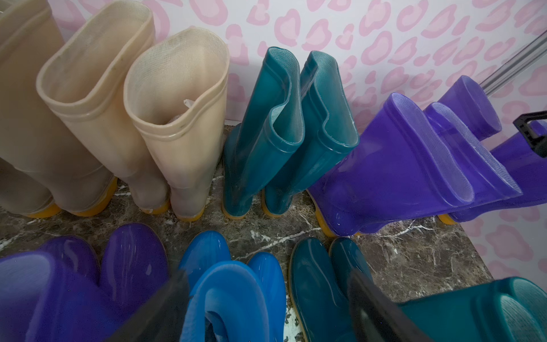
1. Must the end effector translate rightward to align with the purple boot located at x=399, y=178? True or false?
true
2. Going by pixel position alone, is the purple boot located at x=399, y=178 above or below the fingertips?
above
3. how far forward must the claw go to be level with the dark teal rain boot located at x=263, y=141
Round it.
13cm
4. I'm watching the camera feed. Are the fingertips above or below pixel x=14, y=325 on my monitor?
above
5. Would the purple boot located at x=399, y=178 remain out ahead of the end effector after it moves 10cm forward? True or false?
true
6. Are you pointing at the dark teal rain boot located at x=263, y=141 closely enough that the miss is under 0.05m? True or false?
true
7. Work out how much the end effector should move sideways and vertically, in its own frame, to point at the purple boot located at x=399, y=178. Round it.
19cm right; 4cm down
